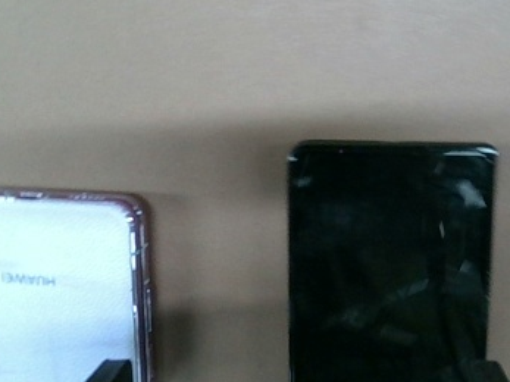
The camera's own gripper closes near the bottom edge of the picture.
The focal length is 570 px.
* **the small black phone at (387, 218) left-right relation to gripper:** Right.
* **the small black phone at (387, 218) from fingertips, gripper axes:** Right by 1.1 inches, up by 1.6 inches and forward by 1.3 inches.
